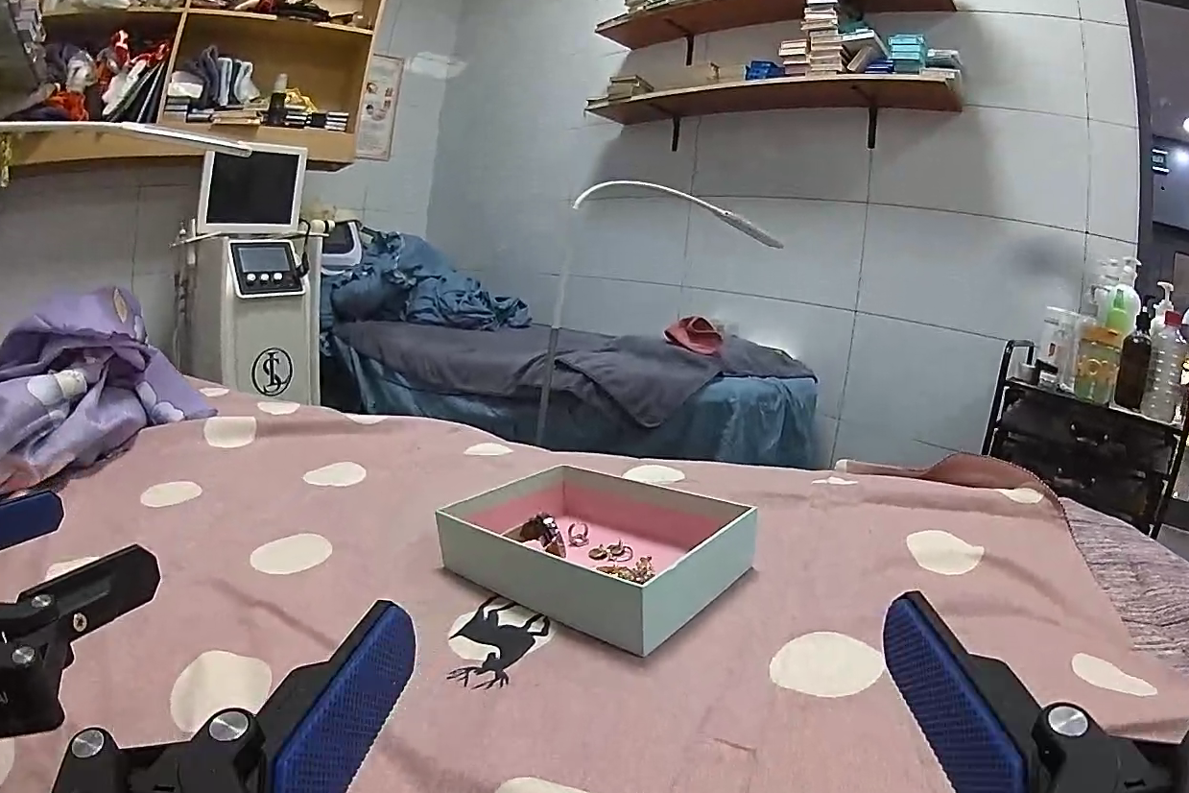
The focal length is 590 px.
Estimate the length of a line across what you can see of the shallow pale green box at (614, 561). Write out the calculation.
Physical span ≈ 22.1 cm
Edge pixels: (436, 519), (727, 588)
Apparent span = √((727 − 436)² + (588 − 519)²) = 299 px
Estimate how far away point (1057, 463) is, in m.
0.79
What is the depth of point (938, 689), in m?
0.08
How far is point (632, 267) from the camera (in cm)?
199.4
